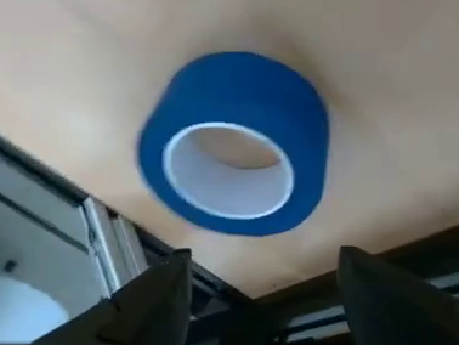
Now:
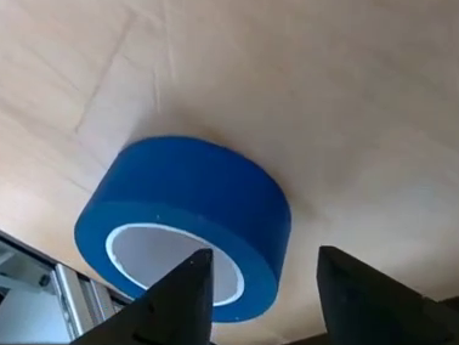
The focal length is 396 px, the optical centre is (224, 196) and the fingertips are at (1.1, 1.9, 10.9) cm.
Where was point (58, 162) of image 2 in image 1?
[125, 76]
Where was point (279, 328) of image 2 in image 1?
[300, 263]
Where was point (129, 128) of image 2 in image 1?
[199, 38]
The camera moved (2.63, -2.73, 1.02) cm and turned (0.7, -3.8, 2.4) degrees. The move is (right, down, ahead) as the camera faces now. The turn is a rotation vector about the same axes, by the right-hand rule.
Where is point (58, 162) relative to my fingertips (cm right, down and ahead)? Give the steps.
In image 1: (125, 76)
Lens distortion: small
Without the rotation = (125, 76) rotated by (-0.7, 3.8, -2.4) degrees = (148, 87)
Parallax in x = 148 - 58 = 90 px
Pixels from centre = 148 - 224 = -76 px
Depth = (focal length · move right - pixels from centre · move ahead) / parallax = (396 · 2.63 - (-76) · 1.02) / 90 = (1041.48 - (-77.52)) / 90 = 1119 / 90 = 12.4 cm
Right of the camera = (x - centre x) · depth / focal length = (58 - 224) · 12.4 / 396 = -5.2 cm
Down from the camera = (y - centre y) · depth / focal length = (162 - 196) · 12.4 / 396 = -1.1 cm
From the fingertips = (right, down, depth) - fingertips = (-5.2, -1.1, 12.4) - (1.1, 1.9, 10.9) = (-6.3, -3.0, 1.5) cm
Would closing now pinch that exact spot? no
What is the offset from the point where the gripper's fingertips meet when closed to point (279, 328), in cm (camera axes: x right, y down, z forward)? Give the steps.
In image 1: (300, 263)
Lens distortion: small
Without the rotation = (300, 263) rotated by (-0.7, 3.8, -2.4) degrees = (331, 265)
Parallax in y = 265 - 328 = -63 px
Pixels from centre = 265 - 196 = 69 px
Depth = (focal length · move down - pixels from centre · move ahead) / parallax = (396 · (-2.73) - 69 · 1.02) / (-63) = (-1081.08 - 70.38) / (-63) = -1151.46 / (-63) = 18.3 cm
Right of the camera = (x - centre x) · depth / focal length = (279 - 224) · 18.3 / 396 = 2.5 cm
Down from the camera = (y - centre y) · depth / focal length = (328 - 196) · 18.3 / 396 = 6.1 cm
From the fingertips = (right, down, depth) - fingertips = (2.5, 6.1, 18.3) - (1.1, 1.9, 10.9) = (1.4, 4.2, 7.4) cm
Would closing now pinch that exact spot? no
